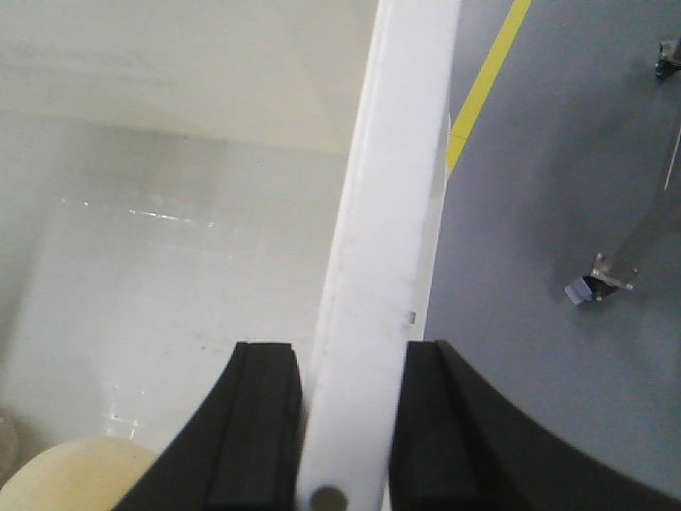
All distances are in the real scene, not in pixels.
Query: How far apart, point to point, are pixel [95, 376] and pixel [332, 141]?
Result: 8.1 in
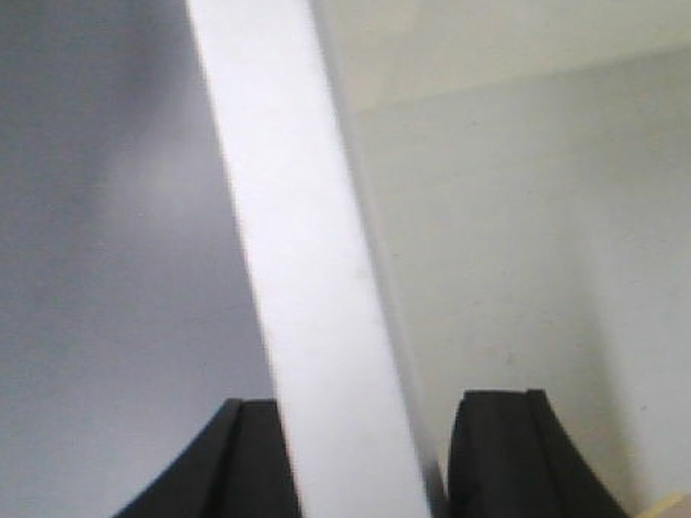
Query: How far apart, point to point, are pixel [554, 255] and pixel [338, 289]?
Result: 9.6 in
